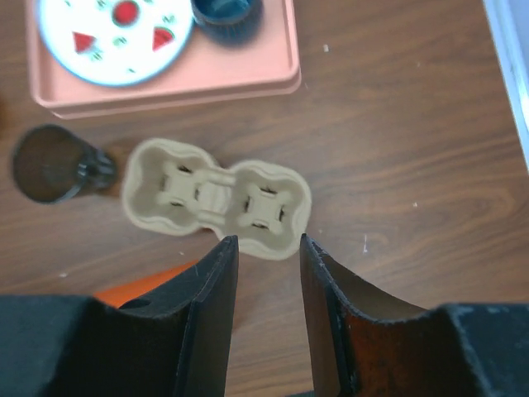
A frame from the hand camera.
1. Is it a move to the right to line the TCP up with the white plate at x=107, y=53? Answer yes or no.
No.
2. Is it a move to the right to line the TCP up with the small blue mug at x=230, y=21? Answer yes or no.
No.
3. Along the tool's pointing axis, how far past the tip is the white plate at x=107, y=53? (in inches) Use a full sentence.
The remaining forward travel before the fingers are even with the white plate at x=107, y=53 is 13.4 inches.
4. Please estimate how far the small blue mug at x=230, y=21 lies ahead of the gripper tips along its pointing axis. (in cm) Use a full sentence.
Along the gripper's pointing direction, the small blue mug at x=230, y=21 lies ahead of the fingertips by 31.0 centimetres.
